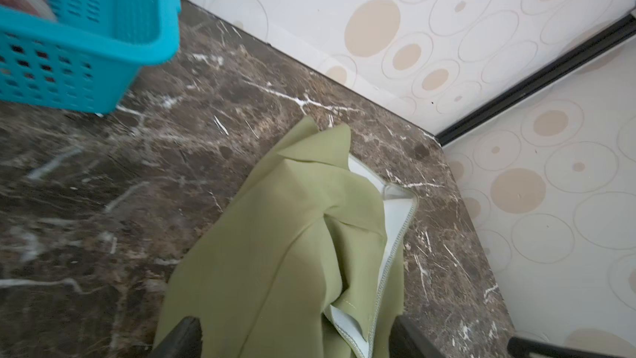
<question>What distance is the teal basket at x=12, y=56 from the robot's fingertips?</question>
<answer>The separation between the fingertips and the teal basket at x=12, y=56 measures 22cm.</answer>
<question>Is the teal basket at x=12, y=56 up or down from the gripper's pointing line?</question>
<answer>To aim directly at the teal basket at x=12, y=56, the end effector must shift, in its own frame, up.</answer>
